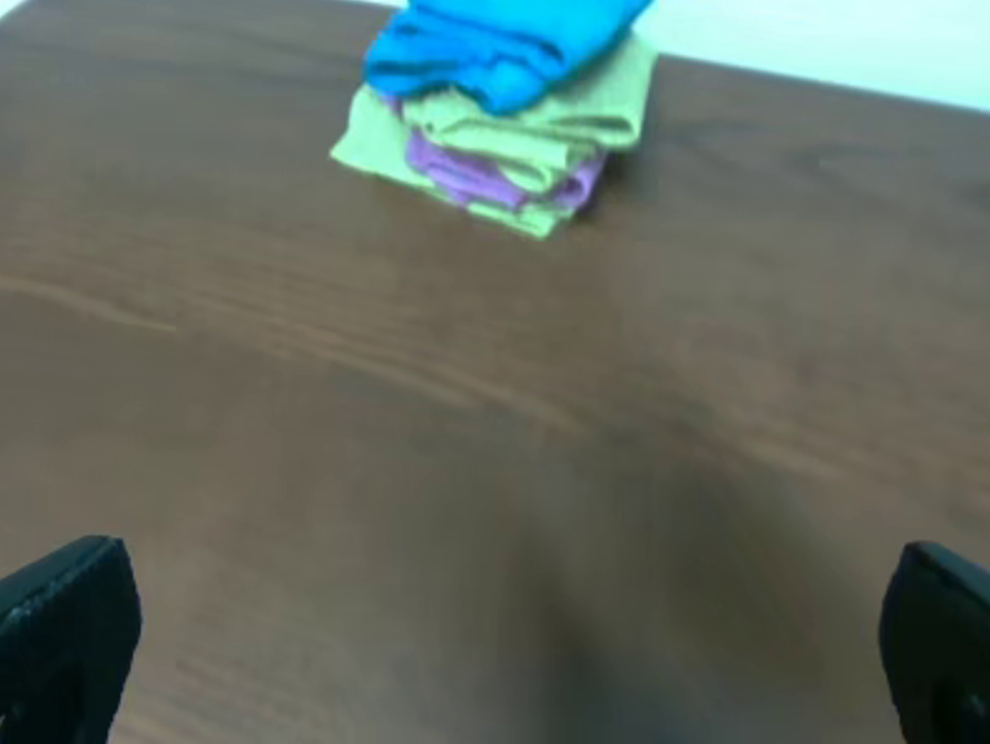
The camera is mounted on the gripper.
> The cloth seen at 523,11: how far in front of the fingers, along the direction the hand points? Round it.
Approx. 39 centimetres.
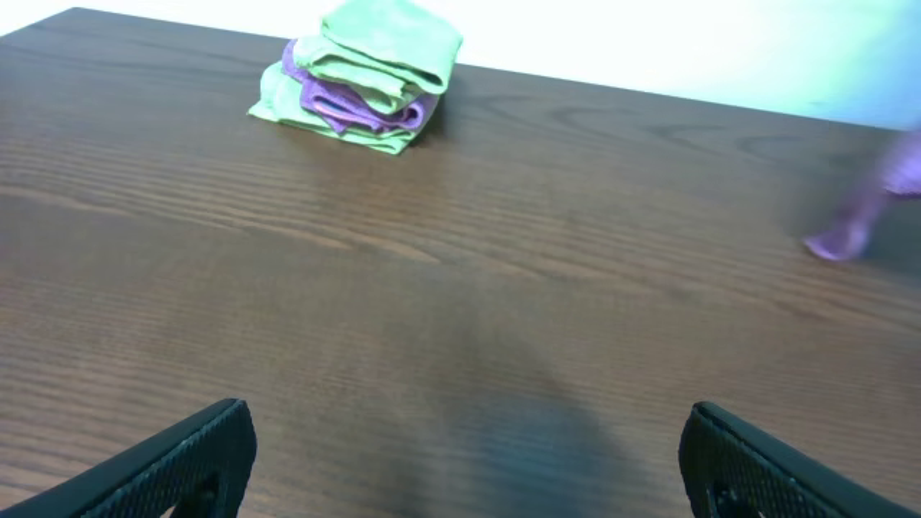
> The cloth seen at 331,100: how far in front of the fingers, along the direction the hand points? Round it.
Approx. 33 centimetres.
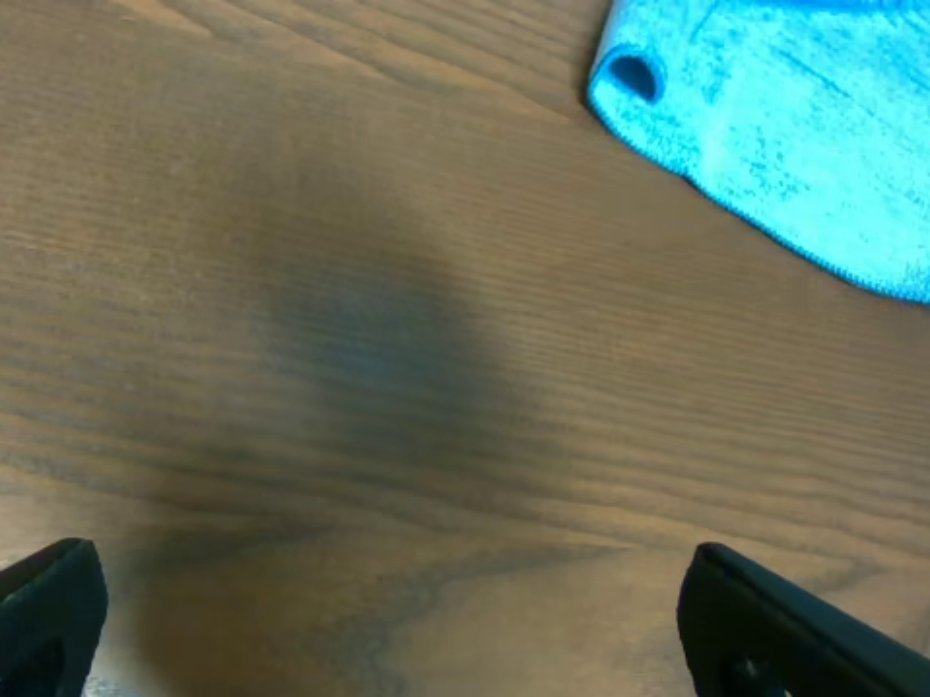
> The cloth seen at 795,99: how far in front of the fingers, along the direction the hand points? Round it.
Approx. 28 centimetres.
